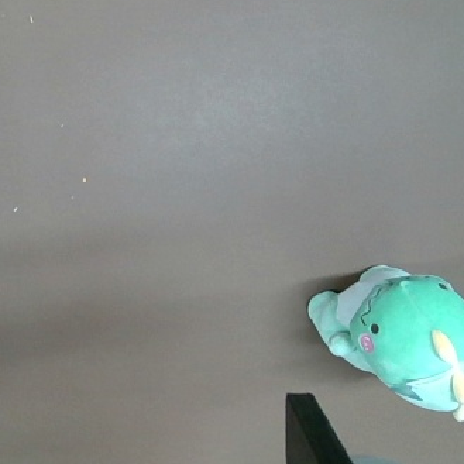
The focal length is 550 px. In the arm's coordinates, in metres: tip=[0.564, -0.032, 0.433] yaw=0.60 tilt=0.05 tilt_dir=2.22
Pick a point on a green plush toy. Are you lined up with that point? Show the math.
Green plush toy: pixel (404, 327)
Going straight down, the gripper lands at: (148, 235)
Offset right in the image ≈ 0.205 m
Offset up in the image ≈ -0.055 m
Image right, in the arm's axes = (cos(yaw), sin(yaw)) = (cos(0.60), sin(0.60)) = (0.825, 0.565)
Image up, in the arm's axes = (-sin(yaw), cos(yaw)) = (-0.565, 0.825)
Move = offset right × image right + offset up × image up = 0.205 × (0.825, 0.565) + (-0.055) × (-0.565, 0.825) = (0.200, 0.070) m
Goal = tip + move = (0.564, -0.032) + (0.200, 0.070) = (0.764, 0.038) m
Length of the move = √(0.200² + 0.070²) = 0.212 m
Lined up (within 0.02 m)? 0.212 ≥ 0.02, so no
